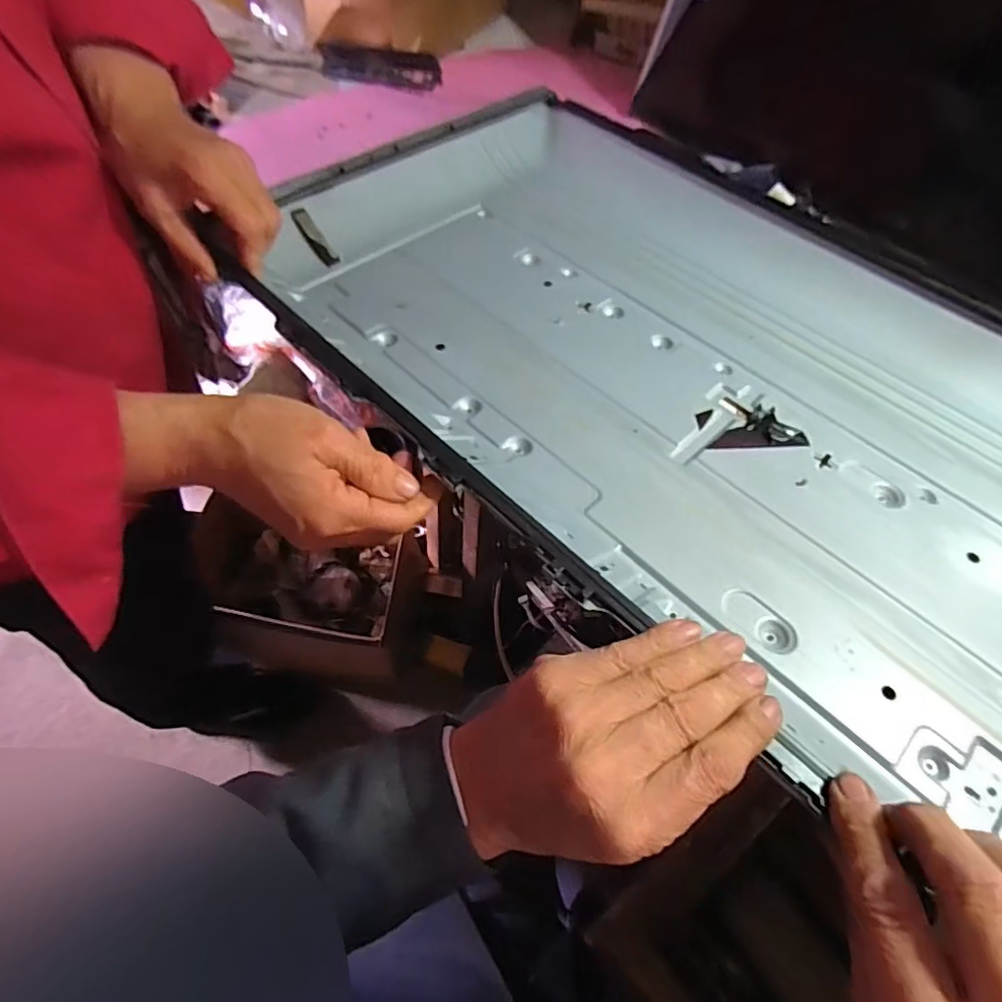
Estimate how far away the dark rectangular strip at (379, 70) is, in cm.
69.4
